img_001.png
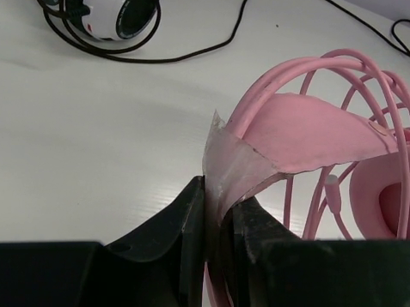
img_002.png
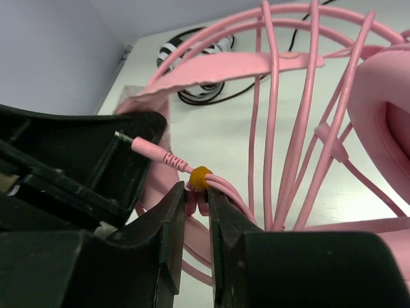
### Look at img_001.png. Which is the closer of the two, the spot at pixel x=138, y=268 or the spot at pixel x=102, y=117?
The spot at pixel x=138, y=268, by the look of it.

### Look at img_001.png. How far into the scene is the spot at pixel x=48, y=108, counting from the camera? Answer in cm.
33.7 centimetres, roughly.

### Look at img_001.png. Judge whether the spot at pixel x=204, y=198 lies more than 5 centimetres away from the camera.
Yes

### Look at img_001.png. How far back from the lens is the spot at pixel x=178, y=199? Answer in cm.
11.9 centimetres from the camera.

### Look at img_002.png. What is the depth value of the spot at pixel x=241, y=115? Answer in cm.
Roughly 44.0 centimetres.

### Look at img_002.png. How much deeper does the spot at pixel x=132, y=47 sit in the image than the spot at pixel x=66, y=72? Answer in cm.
Just about 14.4 centimetres.

